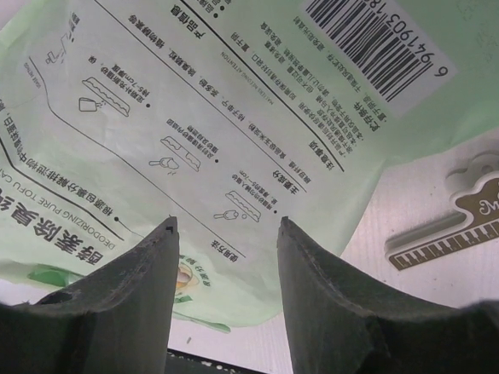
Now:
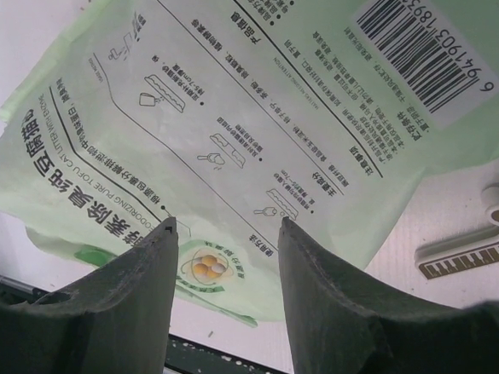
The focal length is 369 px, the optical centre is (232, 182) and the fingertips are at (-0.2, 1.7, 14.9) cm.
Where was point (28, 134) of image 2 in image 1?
out of view
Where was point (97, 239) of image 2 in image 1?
[50, 258]
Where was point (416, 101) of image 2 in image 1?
[372, 90]
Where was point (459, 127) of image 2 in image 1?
[416, 115]
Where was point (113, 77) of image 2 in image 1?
[51, 83]
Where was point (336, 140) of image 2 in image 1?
[294, 135]
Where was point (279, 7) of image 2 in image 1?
out of view
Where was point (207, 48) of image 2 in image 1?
[148, 46]
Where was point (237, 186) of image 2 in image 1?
[194, 190]
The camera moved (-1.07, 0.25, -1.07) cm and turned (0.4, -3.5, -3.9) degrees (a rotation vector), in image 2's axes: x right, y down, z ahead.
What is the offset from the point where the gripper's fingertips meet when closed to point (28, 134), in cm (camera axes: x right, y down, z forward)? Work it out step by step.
Same point in image 1: out of view, so can't triangulate
Depth ≈ 19.9 cm
Right of the camera = (x − centre x) × depth ÷ focal length = (28 − 232) × 19.9 ÷ 369 = -11.0 cm
Down from the camera = (y − centre y) × depth ÷ focal length = (134 − 182) × 19.9 ÷ 369 = -2.6 cm
From the fingertips = (right, down, depth) − fingertips = (-11.0, -2.6, 19.9) − (-0.2, 1.7, 14.9) = (-10.8, -4.3, 5.0) cm
Would closing now pinch that exact spot? no
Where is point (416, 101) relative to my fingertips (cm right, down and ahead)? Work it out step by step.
Same point in image 1: (372, 90)
Lens distortion: small, but the shift is too small to rely on once the turn is undone
Depth ≈ 16.1 cm
Right of the camera = (x − centre x) × depth ÷ focal length = (416 − 232) × 16.1 ÷ 369 = 8.0 cm
Down from the camera = (y − centre y) × depth ÷ focal length = (101 − 182) × 16.1 ÷ 369 = -3.5 cm
From the fingertips = (right, down, depth) − fingertips = (8.0, -3.5, 16.1) − (-0.2, 1.7, 14.9) = (8.2, -5.2, 1.2) cm
Would closing now pinch that exact spot? no
